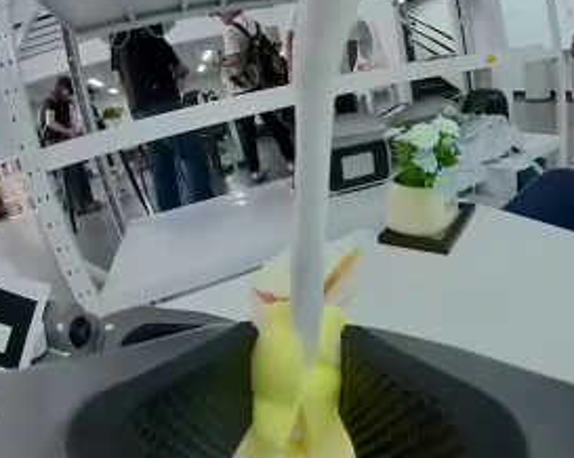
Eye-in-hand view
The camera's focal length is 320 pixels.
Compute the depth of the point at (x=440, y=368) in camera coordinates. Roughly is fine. Around 74 mm.
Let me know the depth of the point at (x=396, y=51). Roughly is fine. Its depth is about 3180 mm.
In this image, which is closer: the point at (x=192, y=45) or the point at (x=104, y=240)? The point at (x=104, y=240) is the nearer one.
